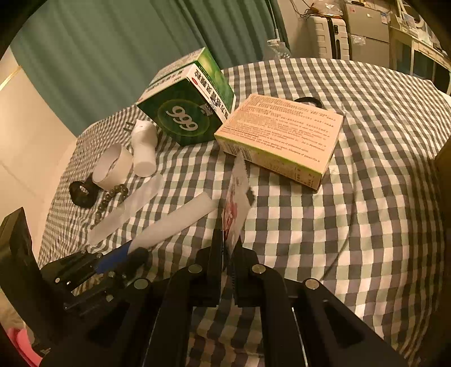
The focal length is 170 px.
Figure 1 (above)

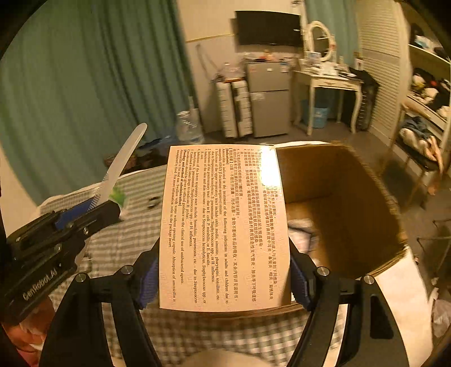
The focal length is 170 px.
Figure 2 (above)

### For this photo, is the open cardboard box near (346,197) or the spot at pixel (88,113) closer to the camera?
Should be the open cardboard box near (346,197).

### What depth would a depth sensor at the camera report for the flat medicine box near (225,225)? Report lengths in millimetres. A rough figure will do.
Maybe 89 mm.

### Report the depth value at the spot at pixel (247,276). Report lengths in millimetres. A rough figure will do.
Roughly 78 mm from the viewpoint.

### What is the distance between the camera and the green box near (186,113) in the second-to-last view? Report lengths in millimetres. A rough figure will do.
I'd estimate 165 mm.

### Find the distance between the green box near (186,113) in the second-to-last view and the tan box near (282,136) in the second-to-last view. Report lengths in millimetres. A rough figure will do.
99 mm or so.

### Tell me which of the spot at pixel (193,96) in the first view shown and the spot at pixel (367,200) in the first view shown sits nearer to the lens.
The spot at pixel (367,200) in the first view shown is closest.

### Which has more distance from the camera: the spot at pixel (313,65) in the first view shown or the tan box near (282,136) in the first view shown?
The spot at pixel (313,65) in the first view shown is farther.

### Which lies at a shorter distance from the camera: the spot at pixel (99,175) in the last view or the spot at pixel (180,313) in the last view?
I'd say the spot at pixel (180,313) in the last view.

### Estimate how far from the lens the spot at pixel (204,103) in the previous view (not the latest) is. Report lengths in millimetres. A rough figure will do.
It's 151 mm away.

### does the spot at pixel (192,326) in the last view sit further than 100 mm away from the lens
Yes

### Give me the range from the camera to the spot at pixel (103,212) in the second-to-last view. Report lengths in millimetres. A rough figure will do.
Depth: 226 mm.

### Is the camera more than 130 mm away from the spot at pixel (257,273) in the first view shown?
No

